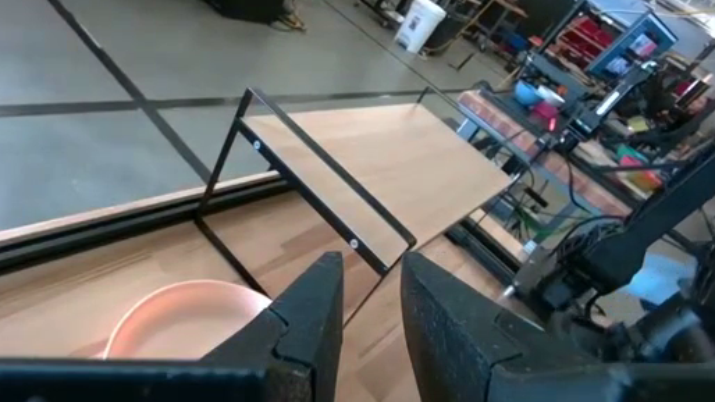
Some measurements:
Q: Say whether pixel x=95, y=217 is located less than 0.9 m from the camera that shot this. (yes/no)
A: Yes
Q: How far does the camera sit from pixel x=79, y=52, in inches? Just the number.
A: 87.4
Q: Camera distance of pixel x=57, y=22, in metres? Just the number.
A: 2.323
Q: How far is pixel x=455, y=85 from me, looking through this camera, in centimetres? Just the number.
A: 509.5
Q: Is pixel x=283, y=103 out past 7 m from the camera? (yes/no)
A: No
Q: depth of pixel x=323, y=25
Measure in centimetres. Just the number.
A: 485.4
